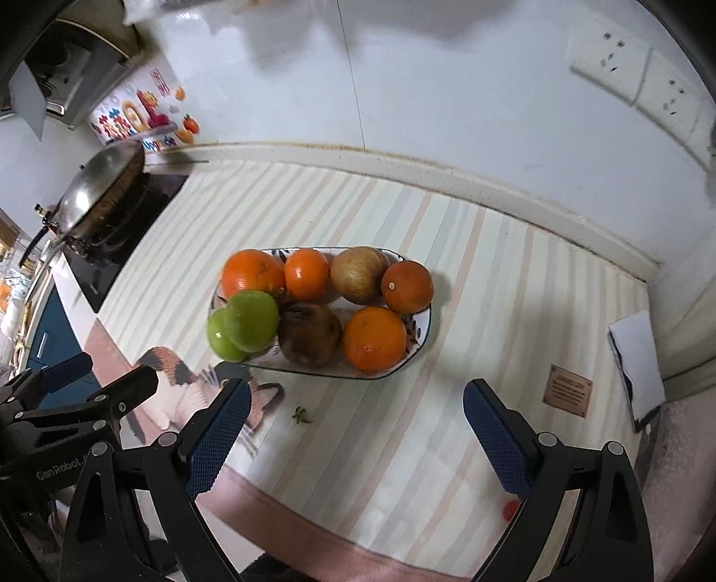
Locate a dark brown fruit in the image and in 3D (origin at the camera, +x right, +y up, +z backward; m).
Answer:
(309, 334), at (-0.043, -0.028, -0.254)

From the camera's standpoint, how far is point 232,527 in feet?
0.757

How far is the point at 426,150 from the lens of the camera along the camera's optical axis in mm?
351

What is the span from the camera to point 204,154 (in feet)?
1.780

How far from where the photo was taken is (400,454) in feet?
0.838

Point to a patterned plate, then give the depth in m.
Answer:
(422, 332), 0.283 m

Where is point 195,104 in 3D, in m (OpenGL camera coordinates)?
(-0.343, 0.427, -0.399)

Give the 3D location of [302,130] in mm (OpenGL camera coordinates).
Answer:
(-92, 300, -407)

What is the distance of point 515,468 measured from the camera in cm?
6.4

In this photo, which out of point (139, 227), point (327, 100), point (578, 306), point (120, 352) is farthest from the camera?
point (139, 227)

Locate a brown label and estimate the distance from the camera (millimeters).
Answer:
(567, 391), 248 millimeters

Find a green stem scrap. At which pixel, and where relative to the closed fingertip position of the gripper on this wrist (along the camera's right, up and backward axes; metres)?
(302, 415), offset (-0.061, -0.087, -0.157)

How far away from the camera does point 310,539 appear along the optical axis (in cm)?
22.0

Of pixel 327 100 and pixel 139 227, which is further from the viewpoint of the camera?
pixel 139 227

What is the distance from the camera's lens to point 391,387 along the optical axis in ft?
0.946

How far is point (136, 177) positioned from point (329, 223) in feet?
1.627

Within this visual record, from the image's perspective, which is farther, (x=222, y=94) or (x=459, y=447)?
(x=222, y=94)

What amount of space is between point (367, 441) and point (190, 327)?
29.3cm

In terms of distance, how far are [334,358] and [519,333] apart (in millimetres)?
219

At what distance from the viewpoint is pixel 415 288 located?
25.9 cm

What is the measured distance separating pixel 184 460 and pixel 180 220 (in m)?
0.562
